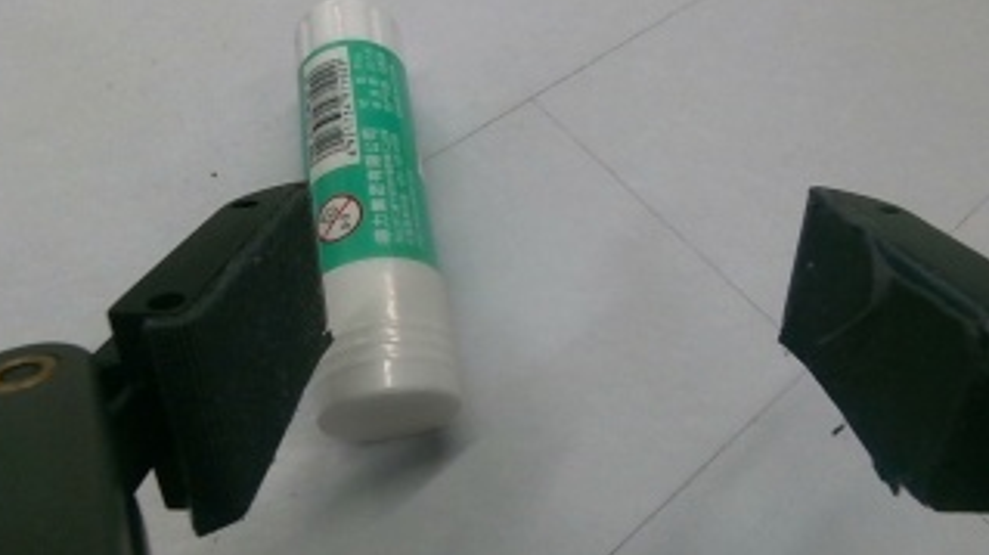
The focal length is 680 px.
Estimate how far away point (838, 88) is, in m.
0.176
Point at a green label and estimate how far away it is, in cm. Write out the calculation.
Position in the image: (358, 141)
Edge pixels: (309, 166), (413, 149)
Span in the image = √((413 − 309)² + (166 − 149)²) = 105 px
True span ≈ 2.0 cm
Depth = focal length × true span ÷ span in the image = 680 × 2.0 ÷ 105 = 13.0 cm
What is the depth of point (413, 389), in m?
0.110
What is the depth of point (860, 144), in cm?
16.8
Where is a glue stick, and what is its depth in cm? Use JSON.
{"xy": [385, 392], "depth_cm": 10.9}
